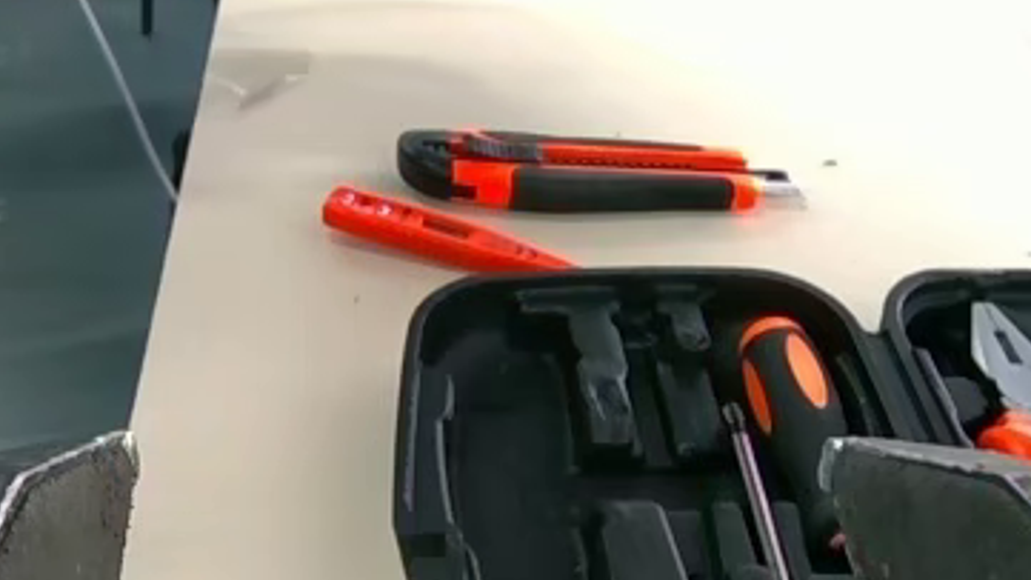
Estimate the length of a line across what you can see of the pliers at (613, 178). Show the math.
Actual size: about 15.2 cm
Endpoints: (399, 163), (795, 191)
Size in the image = sqrt((795 - 399)^2 + (191 - 163)^2) = 397 px
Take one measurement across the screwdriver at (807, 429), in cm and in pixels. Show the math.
Actual size: about 2.3 cm
Endpoints: (769, 445), (844, 415)
Size in the image = sqrt((844 - 769)^2 + (445 - 415)^2) = 81 px
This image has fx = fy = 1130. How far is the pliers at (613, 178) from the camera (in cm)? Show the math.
Distance from the camera = focal length * actual size / size in the image = 1130 * 15.2 / 397 = 43.3 cm
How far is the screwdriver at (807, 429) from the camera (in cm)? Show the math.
Distance from the camera = focal length * actual size / size in the image = 1130 * 2.3 / 81 = 32.1 cm
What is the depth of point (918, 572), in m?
0.087
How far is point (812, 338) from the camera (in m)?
0.351
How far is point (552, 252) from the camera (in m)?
0.407
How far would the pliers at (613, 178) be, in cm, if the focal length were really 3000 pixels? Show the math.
Distance from the camera = focal length * actual size / size in the image = 3000 * 15.2 / 397 = 114.9 cm
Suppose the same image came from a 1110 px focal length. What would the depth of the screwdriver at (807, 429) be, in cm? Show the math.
Distance from the camera = focal length * actual size / size in the image = 1110 * 2.3 / 81 = 31.5 cm
